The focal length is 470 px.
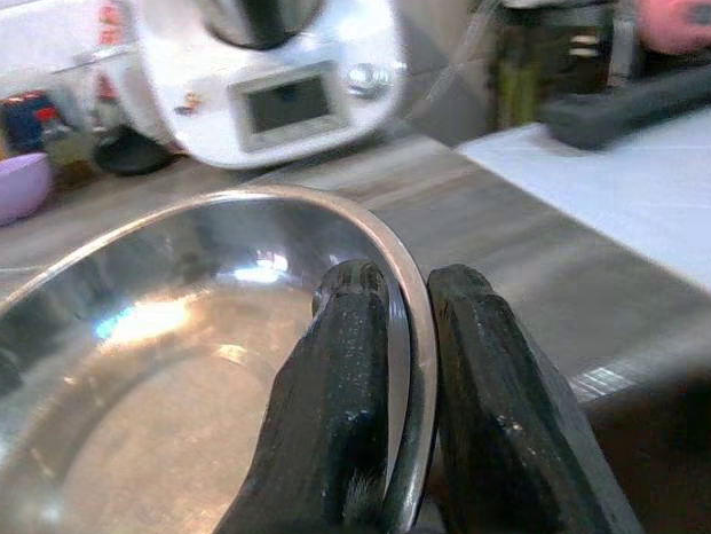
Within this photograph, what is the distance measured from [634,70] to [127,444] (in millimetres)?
554

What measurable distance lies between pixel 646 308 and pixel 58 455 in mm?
242

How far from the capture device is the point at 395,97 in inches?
19.57

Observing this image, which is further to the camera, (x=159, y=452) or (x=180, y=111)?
(x=180, y=111)

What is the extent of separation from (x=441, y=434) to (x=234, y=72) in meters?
0.518

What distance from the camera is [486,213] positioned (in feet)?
1.071

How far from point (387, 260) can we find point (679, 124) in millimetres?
415

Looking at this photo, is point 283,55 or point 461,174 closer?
point 461,174

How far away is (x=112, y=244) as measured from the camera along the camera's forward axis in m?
0.173

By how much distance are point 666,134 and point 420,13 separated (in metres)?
0.516

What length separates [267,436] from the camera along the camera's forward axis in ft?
0.201

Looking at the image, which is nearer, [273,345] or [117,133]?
[273,345]

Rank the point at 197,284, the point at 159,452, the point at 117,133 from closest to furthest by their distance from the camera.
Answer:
1. the point at 159,452
2. the point at 197,284
3. the point at 117,133

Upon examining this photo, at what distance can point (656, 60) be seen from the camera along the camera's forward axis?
18.19 inches

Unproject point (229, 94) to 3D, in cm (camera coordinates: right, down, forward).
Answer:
(-13.7, -18.8, 50.5)

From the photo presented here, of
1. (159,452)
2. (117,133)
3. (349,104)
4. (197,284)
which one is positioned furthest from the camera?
(117,133)

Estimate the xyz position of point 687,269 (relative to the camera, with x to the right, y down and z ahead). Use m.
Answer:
(0.166, 0.001, 0.231)

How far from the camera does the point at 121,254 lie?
175mm

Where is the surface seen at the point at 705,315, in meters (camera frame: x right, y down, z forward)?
(0.153, 0.021, 0.203)

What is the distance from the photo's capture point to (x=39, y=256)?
1.527 ft

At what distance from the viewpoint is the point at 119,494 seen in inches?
5.41

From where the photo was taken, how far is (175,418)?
151 mm
